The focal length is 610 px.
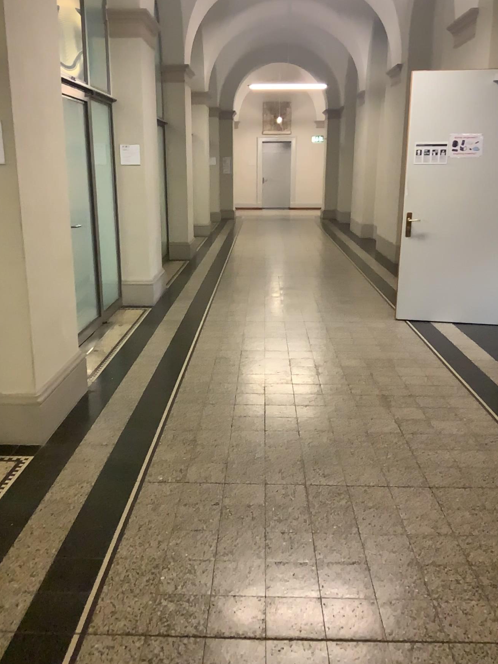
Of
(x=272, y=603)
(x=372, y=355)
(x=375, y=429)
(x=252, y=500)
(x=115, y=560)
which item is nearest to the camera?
(x=272, y=603)

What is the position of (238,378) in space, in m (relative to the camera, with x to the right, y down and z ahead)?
(-0.08, 0.34, 4.49)

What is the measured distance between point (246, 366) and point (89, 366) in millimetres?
1190

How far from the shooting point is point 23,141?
10.4ft

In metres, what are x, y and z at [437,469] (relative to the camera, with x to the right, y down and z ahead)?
(0.97, 0.70, 3.14)

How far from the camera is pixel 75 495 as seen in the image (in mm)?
2896

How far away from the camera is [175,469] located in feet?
10.3

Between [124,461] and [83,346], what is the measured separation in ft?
5.05

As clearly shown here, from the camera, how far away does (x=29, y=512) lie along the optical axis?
2.76m

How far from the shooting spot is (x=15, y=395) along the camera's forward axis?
3.38 m

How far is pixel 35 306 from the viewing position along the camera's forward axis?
335 centimetres

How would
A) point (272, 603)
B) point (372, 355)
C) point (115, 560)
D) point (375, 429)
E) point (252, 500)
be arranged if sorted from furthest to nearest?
1. point (372, 355)
2. point (375, 429)
3. point (252, 500)
4. point (115, 560)
5. point (272, 603)

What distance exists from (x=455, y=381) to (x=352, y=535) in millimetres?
2142

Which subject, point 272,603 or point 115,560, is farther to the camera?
point 115,560

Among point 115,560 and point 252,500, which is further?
point 252,500

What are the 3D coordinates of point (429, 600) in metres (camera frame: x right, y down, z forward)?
(0.65, 0.96, 2.22)

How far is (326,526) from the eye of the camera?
266cm

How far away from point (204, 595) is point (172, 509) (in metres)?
0.59

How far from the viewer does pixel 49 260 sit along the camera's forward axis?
3461mm

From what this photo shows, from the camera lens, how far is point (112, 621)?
2116mm

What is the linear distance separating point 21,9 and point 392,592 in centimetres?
317

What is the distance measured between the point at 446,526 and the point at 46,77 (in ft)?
9.81
